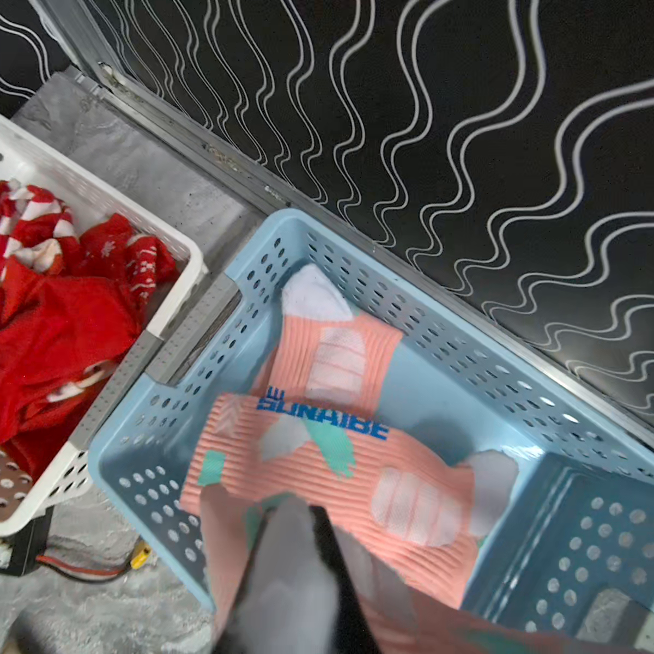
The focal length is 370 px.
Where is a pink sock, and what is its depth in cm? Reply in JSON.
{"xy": [418, 509], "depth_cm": 24.3}
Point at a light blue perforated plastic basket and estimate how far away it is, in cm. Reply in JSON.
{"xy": [606, 521], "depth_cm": 23.9}
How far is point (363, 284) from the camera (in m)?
0.27
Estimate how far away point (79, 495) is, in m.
0.30
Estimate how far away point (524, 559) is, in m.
0.27
